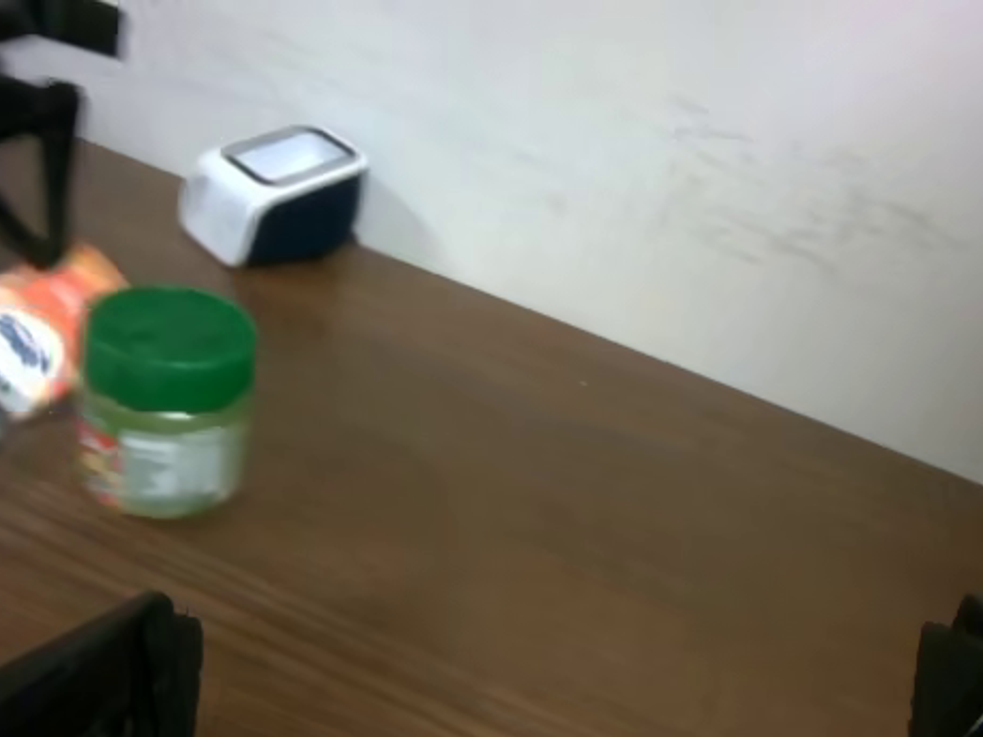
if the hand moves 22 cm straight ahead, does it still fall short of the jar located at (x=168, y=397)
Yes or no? no
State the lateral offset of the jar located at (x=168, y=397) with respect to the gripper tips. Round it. left: 14 cm
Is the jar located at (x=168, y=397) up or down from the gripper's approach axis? down
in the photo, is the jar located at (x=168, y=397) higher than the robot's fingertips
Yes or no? yes
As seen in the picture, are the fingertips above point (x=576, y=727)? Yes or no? yes
